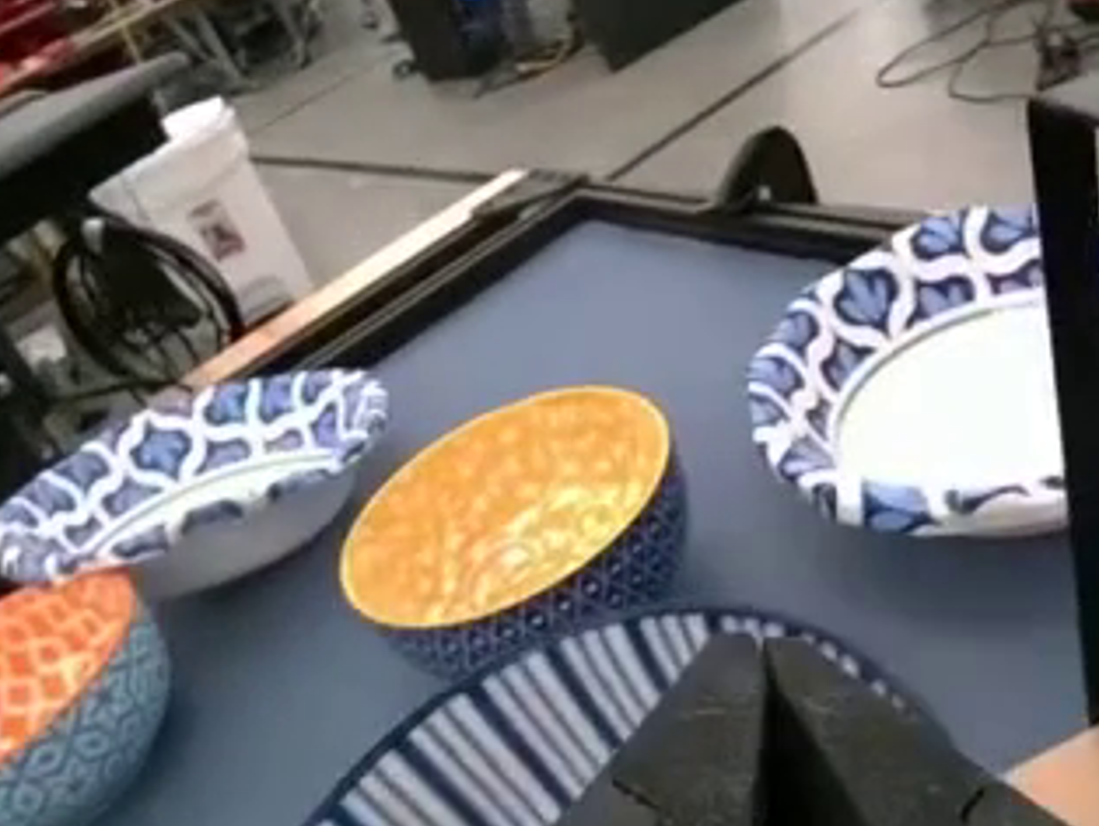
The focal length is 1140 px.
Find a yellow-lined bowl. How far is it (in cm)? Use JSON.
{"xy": [519, 533], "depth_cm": 43.8}
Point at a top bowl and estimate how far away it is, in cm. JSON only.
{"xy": [302, 418], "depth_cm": 58.6}
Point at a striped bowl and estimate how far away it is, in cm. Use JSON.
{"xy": [481, 768], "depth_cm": 19.2}
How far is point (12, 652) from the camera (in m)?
0.459
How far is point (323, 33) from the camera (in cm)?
640.5
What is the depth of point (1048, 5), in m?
3.393
